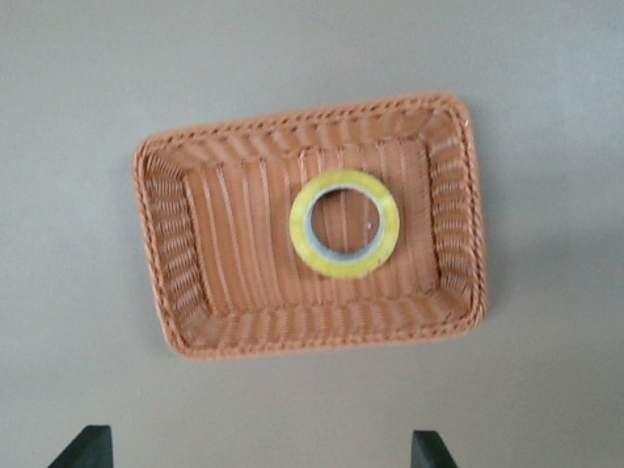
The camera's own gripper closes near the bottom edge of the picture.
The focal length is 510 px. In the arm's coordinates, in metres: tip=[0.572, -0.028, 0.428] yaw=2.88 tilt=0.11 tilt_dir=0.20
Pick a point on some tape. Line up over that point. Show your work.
Tape: pixel (333, 264)
Spot straight below the gripper: (322, 275)
Gap right in the picture ≈ 0.011 m
Gap up in the picture ≈ 0.011 m
Picture right, in the arm's axes = (cos(yaw), sin(yaw)) = (cos(2.88), sin(2.88)) = (-0.966, 0.259)
Picture up, in the arm's axes = (-sin(yaw), cos(yaw)) = (-0.259, -0.966)
Move = gap right × picture right + gap up × picture up = 0.011 × (-0.966, 0.259) + 0.011 × (-0.259, -0.966) = (-0.013, -0.008) m
Goal = tip + move = (0.572, -0.028) + (-0.013, -0.008) = (0.559, -0.036) m
Length of the move = √((-0.013)² + (-0.008)²) = 0.015 m
Lined up already (within 0.02 m)? 0.015 < 0.02, so yes
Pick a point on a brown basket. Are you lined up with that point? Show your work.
Brown basket: pixel (219, 185)
Spot straight below the gripper: (322, 275)
Gap right in the picture ≈ -0.118 m
Gap up in the picture ≈ 0.097 m
Picture right, in the arm's axes = (cos(yaw), sin(yaw)) = (cos(2.88), sin(2.88)) = (-0.966, 0.259)
Picture up, in the arm's axes = (-sin(yaw), cos(yaw)) = (-0.259, -0.966)
Move = gap right × picture right + gap up × picture up = -0.118 × (-0.966, 0.259) + 0.097 × (-0.259, -0.966) = (0.089, -0.124) m
Goal = tip + move = (0.572, -0.028) + (0.089, -0.124) = (0.661, -0.152) m
Length of the move = √(0.089² + (-0.124)²) = 0.153 m
Lined up (within 0.02 m)? 0.153 ≥ 0.02, so no
